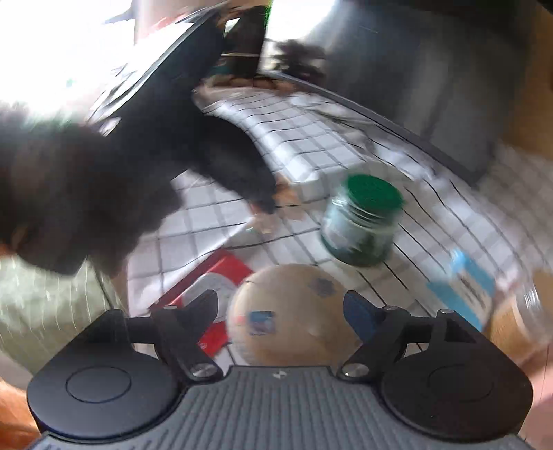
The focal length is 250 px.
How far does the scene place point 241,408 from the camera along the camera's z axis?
4.4 cm

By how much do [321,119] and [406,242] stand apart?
0.337 metres

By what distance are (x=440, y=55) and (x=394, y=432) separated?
437 millimetres

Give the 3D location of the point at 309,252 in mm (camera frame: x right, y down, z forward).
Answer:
(30, 21, 270)

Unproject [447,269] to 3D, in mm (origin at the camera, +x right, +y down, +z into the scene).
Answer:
(211, 47, 275)

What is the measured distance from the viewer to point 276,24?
0.594 metres

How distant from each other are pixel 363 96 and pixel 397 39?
0.458ft

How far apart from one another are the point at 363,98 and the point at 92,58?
218.6 cm

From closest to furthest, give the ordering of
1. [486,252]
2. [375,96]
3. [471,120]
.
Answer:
[471,120] → [486,252] → [375,96]

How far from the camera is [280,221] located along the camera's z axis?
302 mm

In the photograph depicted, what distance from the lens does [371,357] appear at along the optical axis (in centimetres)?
6.0

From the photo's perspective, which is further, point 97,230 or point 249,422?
point 97,230

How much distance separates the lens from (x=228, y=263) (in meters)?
0.244

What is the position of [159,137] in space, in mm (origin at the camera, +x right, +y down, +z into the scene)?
(-68, -53, 126)

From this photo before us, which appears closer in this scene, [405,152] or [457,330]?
[457,330]

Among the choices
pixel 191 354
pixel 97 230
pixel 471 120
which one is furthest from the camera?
pixel 471 120

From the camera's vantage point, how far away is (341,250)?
0.787 ft

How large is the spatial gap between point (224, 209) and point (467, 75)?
0.387 metres

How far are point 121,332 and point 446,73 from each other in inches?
17.50

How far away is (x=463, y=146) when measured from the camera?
28.0 cm

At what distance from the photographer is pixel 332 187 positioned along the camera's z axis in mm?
347

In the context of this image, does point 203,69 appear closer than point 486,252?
Yes

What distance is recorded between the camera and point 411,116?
349 mm
